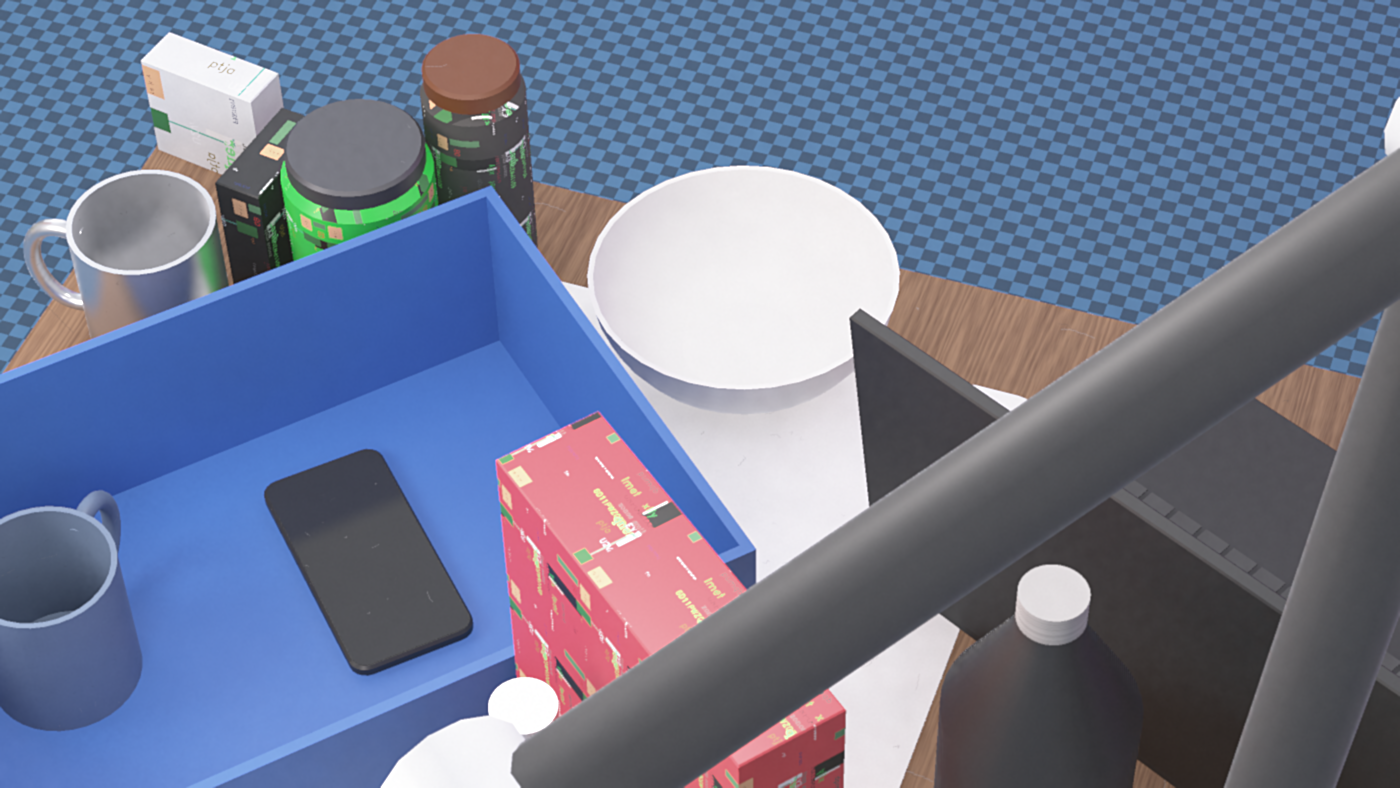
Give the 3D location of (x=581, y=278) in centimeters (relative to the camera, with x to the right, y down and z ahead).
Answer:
(-7.1, -6.9, 184.5)

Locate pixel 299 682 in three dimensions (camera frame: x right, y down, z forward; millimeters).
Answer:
(-212, 153, 1641)

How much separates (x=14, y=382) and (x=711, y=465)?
387 millimetres

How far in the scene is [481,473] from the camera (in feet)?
5.700

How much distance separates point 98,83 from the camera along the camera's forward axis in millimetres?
2874

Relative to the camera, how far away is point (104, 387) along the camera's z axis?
5.479ft

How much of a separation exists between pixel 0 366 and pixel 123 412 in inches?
38.84

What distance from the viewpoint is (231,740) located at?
1616mm

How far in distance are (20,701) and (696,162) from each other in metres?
1.287

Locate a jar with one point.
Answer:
[479,123]

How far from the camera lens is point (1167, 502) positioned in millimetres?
1704

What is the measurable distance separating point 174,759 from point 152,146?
1296 millimetres

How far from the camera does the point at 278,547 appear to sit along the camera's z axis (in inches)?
67.06

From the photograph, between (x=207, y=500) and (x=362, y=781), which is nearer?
(x=362, y=781)

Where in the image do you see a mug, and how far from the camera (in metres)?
(134, 240), 1.800 metres

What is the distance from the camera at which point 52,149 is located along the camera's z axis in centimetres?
281.5

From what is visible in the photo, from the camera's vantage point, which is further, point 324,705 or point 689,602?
point 324,705

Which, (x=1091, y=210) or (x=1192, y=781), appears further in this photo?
(x=1091, y=210)

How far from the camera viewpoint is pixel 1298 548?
5.513 feet
